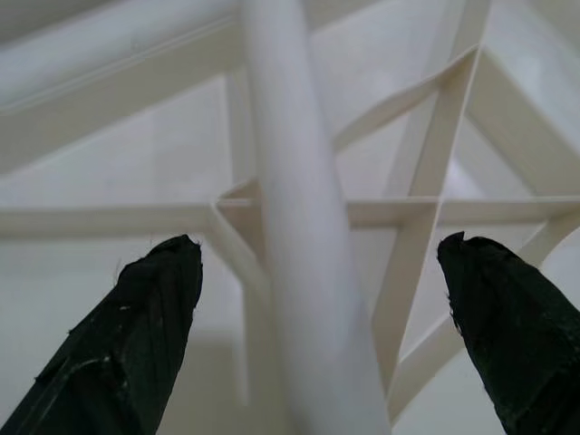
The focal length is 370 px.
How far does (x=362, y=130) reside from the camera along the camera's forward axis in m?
0.17

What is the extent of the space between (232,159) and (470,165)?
0.384 ft

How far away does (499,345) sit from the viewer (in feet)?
0.24

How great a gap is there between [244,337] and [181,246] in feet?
0.19

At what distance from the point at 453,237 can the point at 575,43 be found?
21.4 cm

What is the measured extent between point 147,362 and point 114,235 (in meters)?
0.10

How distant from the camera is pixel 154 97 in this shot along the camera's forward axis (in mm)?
167

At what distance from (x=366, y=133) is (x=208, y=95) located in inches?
3.03

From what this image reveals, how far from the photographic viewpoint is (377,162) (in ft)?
0.57

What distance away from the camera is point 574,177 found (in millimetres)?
179

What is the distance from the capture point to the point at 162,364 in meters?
0.07

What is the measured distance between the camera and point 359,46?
197 millimetres

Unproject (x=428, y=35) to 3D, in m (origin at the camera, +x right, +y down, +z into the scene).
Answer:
(0.080, -0.103, 0.211)

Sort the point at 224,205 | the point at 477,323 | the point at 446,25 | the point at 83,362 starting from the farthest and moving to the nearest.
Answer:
1. the point at 446,25
2. the point at 224,205
3. the point at 477,323
4. the point at 83,362

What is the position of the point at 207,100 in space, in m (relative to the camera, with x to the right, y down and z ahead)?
(-0.038, -0.054, 0.172)

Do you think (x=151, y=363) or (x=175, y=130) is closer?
(x=151, y=363)

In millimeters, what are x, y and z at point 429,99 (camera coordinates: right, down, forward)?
(73, -60, 190)

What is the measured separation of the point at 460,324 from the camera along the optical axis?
3.52 inches

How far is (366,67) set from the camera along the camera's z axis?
0.19 metres

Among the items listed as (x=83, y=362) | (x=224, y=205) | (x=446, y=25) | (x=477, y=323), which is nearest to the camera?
(x=83, y=362)

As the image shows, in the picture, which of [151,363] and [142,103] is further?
[142,103]

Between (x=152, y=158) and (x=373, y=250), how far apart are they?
0.342ft

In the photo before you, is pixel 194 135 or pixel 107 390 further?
pixel 194 135
